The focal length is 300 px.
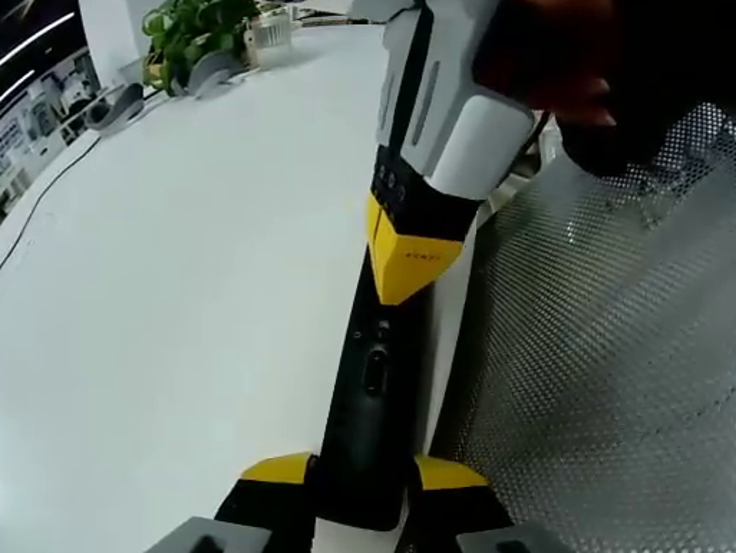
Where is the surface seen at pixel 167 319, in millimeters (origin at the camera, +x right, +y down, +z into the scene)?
(-128, 25, 161)

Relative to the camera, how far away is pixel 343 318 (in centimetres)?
16.1

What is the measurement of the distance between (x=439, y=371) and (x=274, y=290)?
0.103 metres

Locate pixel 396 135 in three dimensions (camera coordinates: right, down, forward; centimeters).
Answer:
(1.1, -5.3, 10.6)

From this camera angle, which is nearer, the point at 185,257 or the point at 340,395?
the point at 340,395

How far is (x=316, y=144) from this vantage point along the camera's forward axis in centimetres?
27.4

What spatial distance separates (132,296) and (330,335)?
15.5cm

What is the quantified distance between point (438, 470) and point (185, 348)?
5.82 inches

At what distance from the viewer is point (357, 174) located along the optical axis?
0.783 feet

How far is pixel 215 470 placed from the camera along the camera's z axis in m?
0.111

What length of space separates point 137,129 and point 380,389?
61.6 centimetres

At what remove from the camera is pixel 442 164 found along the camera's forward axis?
0.241ft

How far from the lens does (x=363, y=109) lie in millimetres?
325

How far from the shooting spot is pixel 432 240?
98mm

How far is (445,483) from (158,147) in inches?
18.55

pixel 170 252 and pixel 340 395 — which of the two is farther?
pixel 170 252

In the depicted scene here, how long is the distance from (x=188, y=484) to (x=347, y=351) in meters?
0.109

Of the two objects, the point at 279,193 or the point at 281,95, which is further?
the point at 281,95

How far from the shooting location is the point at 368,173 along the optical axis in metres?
0.240

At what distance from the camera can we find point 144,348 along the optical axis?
0.149 meters

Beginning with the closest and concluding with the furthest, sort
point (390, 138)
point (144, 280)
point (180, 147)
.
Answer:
point (390, 138)
point (144, 280)
point (180, 147)

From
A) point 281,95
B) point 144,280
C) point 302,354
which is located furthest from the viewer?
point 281,95

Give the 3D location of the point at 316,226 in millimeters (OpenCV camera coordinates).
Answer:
(-35, -35, 204)
